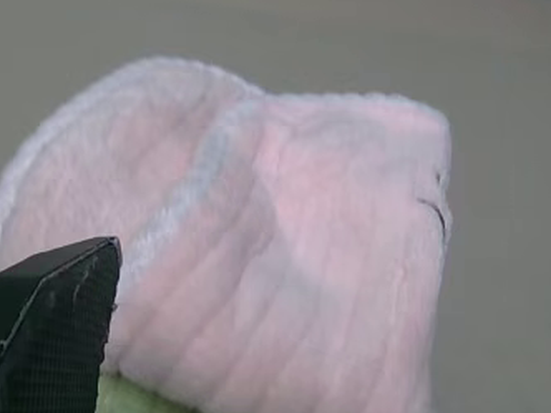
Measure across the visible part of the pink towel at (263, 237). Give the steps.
Actual span ≈ 12.5 cm
Edges: (44, 124), (432, 324)
Apparent span = √((432 - 44)² + (324 - 124)²) = 437 px
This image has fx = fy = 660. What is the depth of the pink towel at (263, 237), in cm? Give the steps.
Distance from the camera = focal length × actual span / apparent span = 660 × 12.5 / 437 = 18.9 cm
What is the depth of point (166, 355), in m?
0.175
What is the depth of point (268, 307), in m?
0.176
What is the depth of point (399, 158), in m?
0.234
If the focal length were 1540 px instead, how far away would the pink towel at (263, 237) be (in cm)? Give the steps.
Distance from the camera = focal length × actual span / apparent span = 1540 × 12.5 / 437 = 44.1 cm
